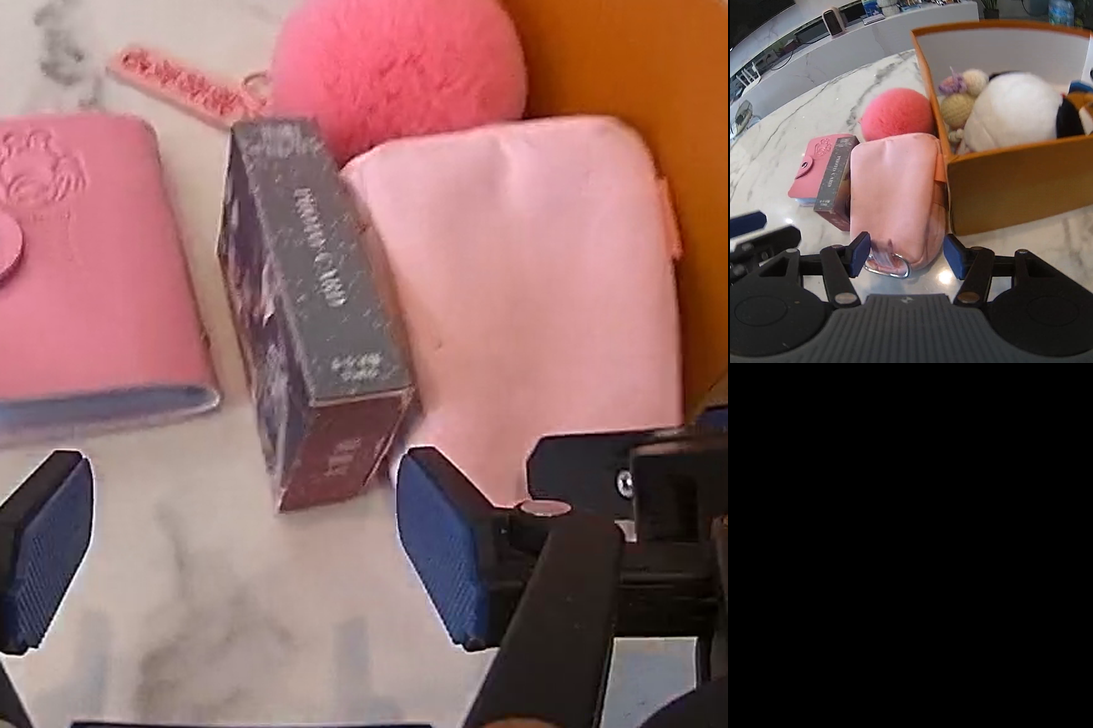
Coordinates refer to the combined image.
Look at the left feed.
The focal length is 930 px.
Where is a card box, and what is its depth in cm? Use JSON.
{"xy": [309, 322], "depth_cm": 20.4}
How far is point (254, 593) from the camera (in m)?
0.22
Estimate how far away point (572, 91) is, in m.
0.27
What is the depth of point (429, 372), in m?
0.21
